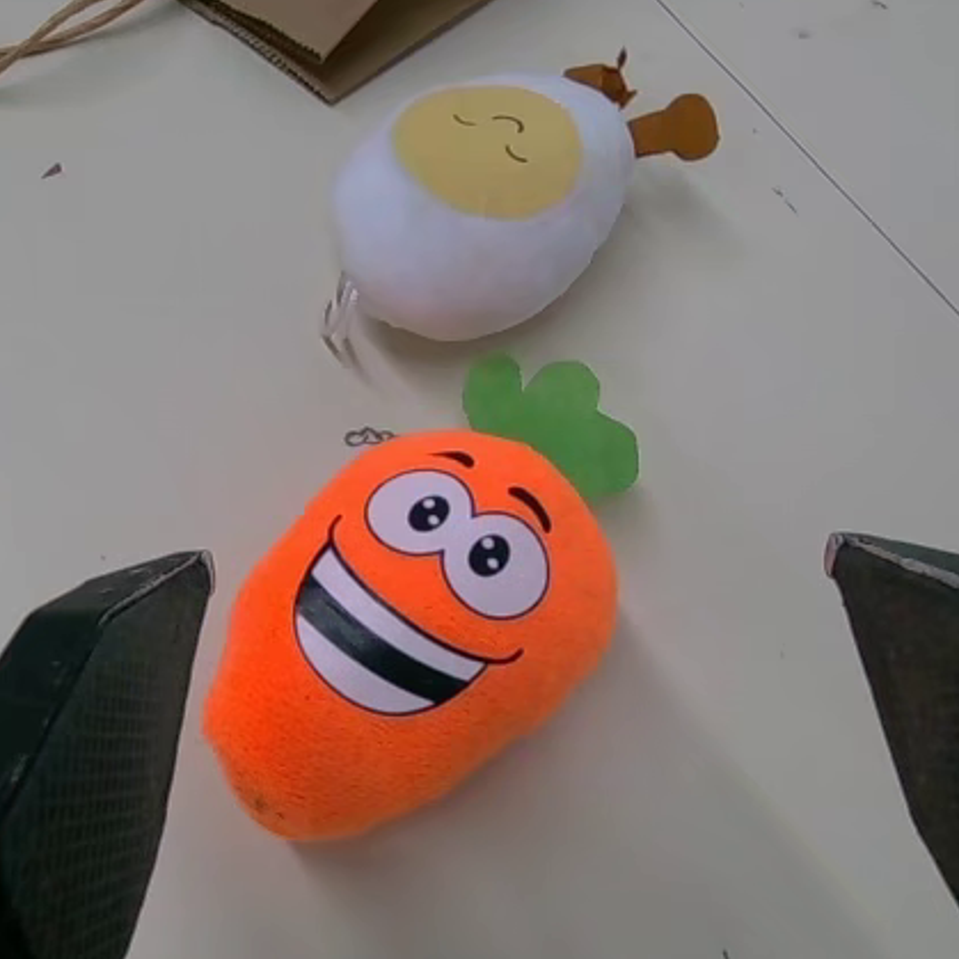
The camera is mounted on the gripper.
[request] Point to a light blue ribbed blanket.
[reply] This image doesn't seem to have a light blue ribbed blanket in it.
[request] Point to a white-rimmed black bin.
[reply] I'd need a view that shows the white-rimmed black bin, and this one doesn't.
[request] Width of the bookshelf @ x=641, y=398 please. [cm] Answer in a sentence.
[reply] I can't find the bookshelf in this picture.
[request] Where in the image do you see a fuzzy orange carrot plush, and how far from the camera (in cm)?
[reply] x=422, y=628, 15.2 centimeters
